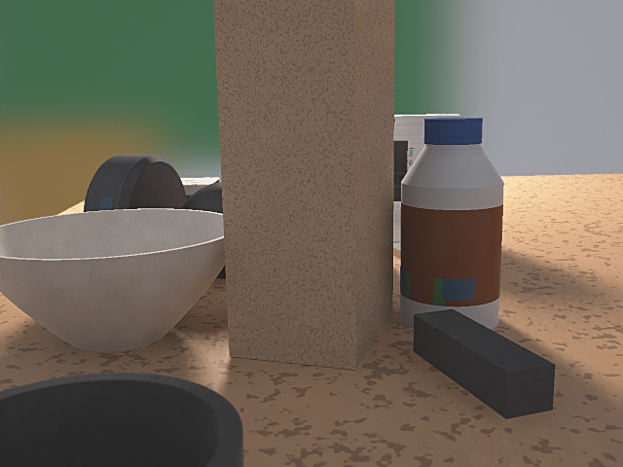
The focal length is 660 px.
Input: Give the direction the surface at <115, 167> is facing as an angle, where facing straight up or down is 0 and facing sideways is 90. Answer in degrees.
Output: 31 deg
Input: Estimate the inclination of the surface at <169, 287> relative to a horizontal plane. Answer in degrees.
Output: 56 deg
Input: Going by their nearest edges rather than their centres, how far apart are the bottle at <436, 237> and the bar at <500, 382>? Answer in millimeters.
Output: 16 mm
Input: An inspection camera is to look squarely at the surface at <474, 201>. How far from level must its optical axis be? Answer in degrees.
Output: 0 deg
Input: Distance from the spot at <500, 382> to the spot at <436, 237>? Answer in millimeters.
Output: 100 mm
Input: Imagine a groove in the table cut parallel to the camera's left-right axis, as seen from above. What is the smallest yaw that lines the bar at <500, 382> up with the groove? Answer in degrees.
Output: 71 deg
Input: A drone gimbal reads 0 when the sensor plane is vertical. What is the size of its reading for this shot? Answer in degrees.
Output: 11 deg
